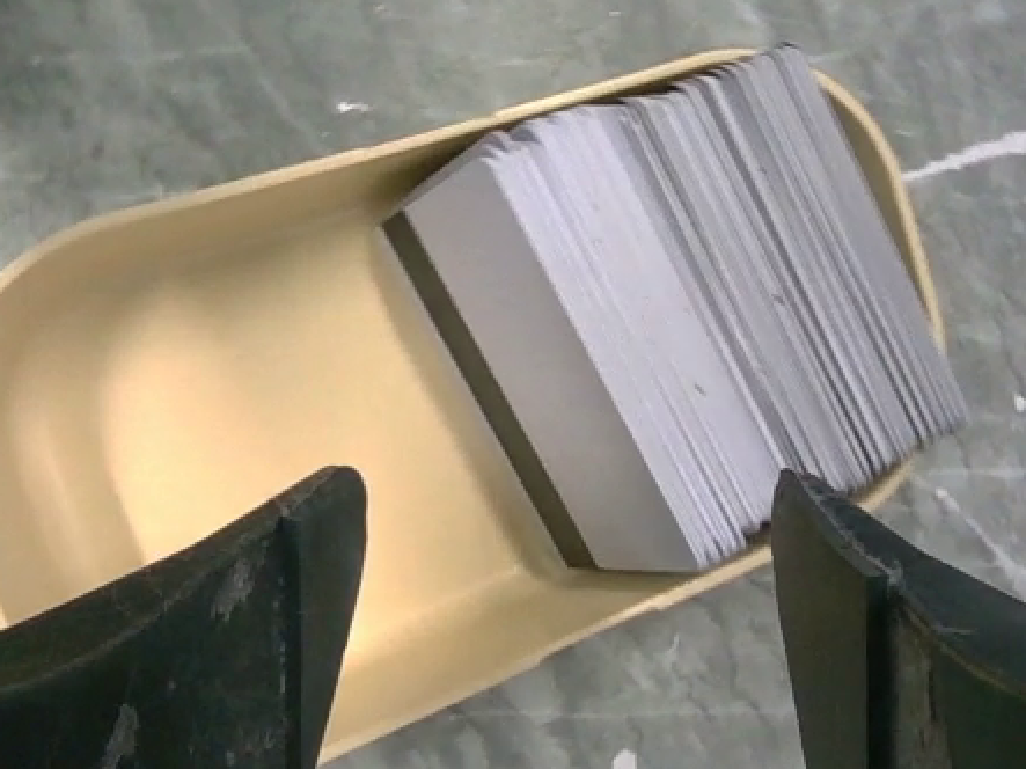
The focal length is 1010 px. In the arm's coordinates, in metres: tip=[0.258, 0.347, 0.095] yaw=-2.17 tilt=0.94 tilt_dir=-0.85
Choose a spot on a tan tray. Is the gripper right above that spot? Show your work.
Tan tray: at (193, 357)
Spot straight below the gripper: (464, 458)
Offset right in the image ≈ -0.057 m
Offset up in the image ≈ 0.022 m
Image right, in the arm's axes = (cos(yaw), sin(yaw)) = (cos(-2.17), sin(-2.17)) = (-0.564, -0.826)
Image up, in the arm's axes = (-sin(yaw), cos(yaw)) = (0.826, -0.564)
Move = offset right × image right + offset up × image up = -0.057 × (-0.564, -0.826) + 0.022 × (0.826, -0.564) = (0.050, 0.035) m
New position = tip + move = (0.258, 0.347) + (0.050, 0.035) = (0.308, 0.382) m
Length of the move = √(0.050² + 0.035²) = 0.061 m
Lined up (within 0.02 m)? 0.061 ≥ 0.02, so no
